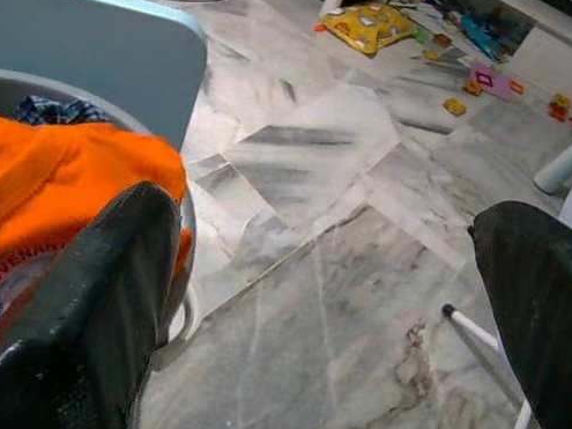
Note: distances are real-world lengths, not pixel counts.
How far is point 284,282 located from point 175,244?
924 mm

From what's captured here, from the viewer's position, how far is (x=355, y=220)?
3.869 ft

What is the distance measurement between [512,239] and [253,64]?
149.3cm

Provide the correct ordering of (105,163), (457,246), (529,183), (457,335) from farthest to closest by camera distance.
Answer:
(529,183), (457,246), (457,335), (105,163)

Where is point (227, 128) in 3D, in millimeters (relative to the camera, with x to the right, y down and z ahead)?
(-160, -231, 1268)

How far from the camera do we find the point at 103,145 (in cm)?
27.1

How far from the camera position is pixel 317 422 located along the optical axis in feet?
2.767

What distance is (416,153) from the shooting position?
1.414m

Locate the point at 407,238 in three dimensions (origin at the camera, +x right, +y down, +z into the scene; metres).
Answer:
(0.306, 0.062, 1.182)

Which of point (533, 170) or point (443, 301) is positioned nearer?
point (443, 301)

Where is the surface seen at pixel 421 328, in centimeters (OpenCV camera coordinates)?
(29.5, 25.0, 102.1)

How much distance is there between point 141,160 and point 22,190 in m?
0.082

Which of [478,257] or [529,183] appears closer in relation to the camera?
[478,257]

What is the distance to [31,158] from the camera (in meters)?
0.233

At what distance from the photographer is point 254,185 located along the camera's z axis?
116.8cm

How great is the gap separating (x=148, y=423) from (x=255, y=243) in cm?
43.0

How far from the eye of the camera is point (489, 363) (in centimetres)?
100.8

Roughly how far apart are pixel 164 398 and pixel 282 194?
1.821 feet

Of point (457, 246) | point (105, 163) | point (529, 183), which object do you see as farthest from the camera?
point (529, 183)

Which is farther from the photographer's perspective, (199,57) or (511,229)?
(199,57)

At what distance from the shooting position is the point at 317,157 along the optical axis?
1.290m

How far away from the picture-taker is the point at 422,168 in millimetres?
1377

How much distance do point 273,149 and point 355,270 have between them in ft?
1.328
